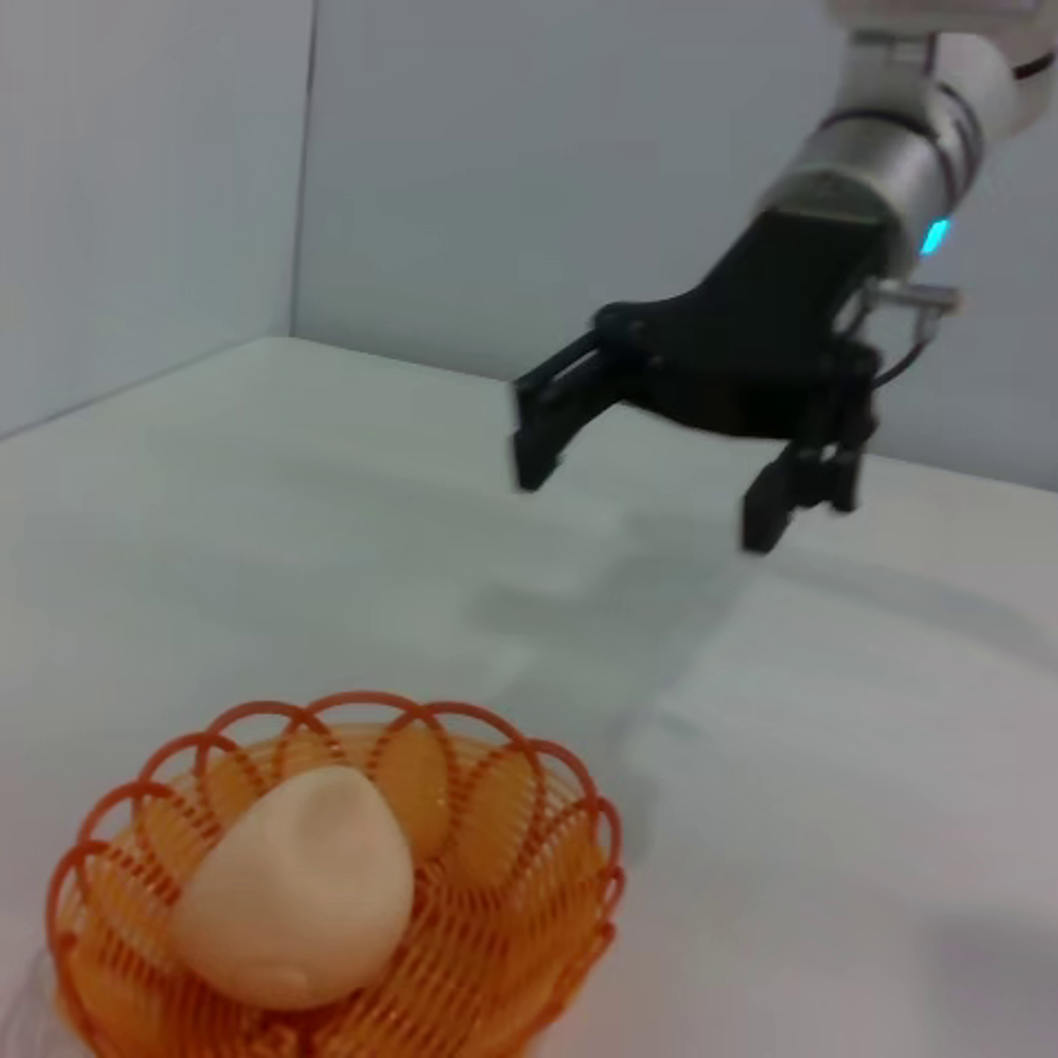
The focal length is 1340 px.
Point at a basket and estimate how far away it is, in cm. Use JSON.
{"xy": [505, 821], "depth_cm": 38.6}
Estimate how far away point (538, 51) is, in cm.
81.5
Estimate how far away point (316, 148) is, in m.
0.889
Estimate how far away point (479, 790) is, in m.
0.394
